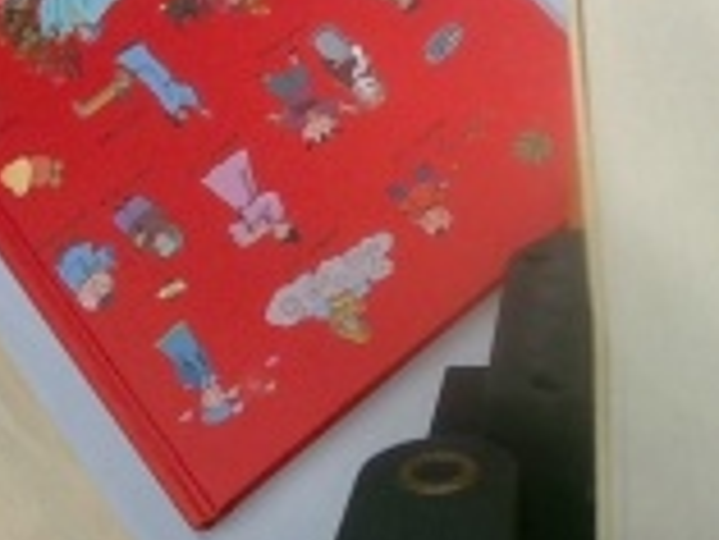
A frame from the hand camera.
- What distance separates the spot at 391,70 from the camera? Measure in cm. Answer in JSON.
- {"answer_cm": 31.1}
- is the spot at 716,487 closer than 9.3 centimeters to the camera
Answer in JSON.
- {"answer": true}
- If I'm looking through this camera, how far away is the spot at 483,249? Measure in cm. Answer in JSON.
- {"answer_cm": 29.0}
